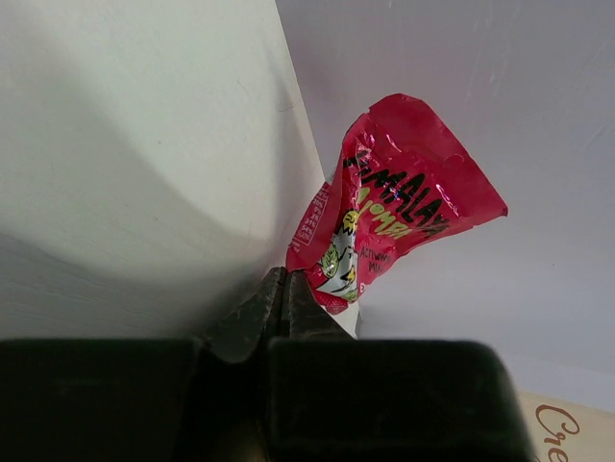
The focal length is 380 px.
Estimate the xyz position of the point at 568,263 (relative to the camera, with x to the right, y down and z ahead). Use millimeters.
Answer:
(216, 23, 300)

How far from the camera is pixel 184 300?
0.316 feet

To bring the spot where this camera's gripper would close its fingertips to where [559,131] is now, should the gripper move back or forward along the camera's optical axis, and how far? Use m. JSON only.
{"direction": "forward", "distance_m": 0.024}

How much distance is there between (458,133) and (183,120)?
0.498 ft

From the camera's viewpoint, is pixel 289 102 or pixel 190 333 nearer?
pixel 190 333

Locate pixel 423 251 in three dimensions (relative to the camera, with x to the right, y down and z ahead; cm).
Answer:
(11.2, 1.6, 34.5)

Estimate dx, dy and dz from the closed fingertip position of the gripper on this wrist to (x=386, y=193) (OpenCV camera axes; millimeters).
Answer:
(40, -33, 1)

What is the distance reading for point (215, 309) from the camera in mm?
114

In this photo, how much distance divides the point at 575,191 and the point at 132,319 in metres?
0.237

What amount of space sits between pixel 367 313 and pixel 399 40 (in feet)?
1.832

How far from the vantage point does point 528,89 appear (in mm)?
156

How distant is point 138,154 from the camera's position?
7.4 centimetres

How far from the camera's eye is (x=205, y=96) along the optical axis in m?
0.092

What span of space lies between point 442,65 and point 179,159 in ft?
0.398

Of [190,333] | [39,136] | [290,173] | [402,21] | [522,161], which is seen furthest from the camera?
[522,161]

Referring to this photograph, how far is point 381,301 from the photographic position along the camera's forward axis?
55.2 centimetres

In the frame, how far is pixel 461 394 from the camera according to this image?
3.1 cm

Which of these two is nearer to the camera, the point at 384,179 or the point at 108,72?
the point at 108,72

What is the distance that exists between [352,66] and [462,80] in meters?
0.047

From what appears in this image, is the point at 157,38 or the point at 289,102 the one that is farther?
the point at 289,102

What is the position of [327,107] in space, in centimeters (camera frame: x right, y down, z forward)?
(1.4, -6.4, 19.1)

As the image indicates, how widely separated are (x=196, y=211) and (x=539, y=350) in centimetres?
67.8

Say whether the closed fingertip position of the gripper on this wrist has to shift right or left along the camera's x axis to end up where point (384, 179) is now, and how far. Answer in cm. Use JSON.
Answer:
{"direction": "right", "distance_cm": 3.8}

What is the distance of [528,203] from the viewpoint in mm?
235

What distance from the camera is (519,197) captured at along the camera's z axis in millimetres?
231

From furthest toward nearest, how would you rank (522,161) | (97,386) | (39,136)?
(522,161)
(39,136)
(97,386)

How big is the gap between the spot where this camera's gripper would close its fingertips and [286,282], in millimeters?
15
